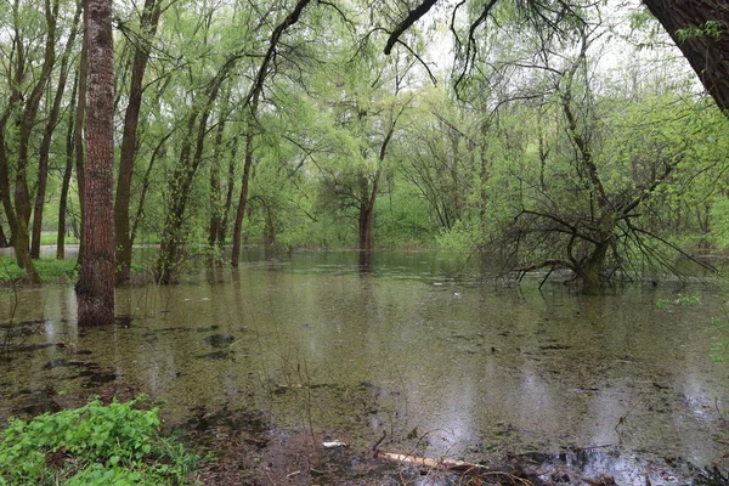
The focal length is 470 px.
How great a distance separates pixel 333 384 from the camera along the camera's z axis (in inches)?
161

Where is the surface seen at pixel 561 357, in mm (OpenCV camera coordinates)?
(2104, 1223, 4961)

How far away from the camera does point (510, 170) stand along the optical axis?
10.0m

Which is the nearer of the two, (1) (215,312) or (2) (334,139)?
(1) (215,312)

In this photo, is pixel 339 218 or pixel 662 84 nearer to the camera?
pixel 662 84

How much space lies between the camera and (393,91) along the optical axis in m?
24.1

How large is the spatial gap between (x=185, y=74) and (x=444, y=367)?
8758mm

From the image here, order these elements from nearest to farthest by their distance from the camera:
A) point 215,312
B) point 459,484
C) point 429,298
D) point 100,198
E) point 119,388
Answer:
point 459,484 → point 119,388 → point 100,198 → point 215,312 → point 429,298

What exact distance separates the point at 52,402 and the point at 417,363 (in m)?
3.14

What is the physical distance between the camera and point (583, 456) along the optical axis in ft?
9.17

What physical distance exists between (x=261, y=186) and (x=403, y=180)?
1188cm

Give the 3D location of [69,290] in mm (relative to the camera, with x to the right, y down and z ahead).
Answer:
(-6140, 1000, 9703)

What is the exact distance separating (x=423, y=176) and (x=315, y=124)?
13.9 metres

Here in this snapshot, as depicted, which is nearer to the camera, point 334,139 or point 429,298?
point 429,298

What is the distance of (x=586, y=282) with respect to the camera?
9422 mm

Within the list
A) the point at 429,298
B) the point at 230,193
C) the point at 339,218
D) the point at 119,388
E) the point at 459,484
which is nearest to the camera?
the point at 459,484

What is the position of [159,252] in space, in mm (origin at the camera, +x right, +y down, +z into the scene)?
(-4696, 209, 10680)

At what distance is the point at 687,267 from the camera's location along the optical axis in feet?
39.4

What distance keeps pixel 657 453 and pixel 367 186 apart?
2428 centimetres

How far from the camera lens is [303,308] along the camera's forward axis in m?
8.04

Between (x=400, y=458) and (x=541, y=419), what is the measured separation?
124cm

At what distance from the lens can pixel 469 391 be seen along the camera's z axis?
3928mm

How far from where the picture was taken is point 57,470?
2207 millimetres
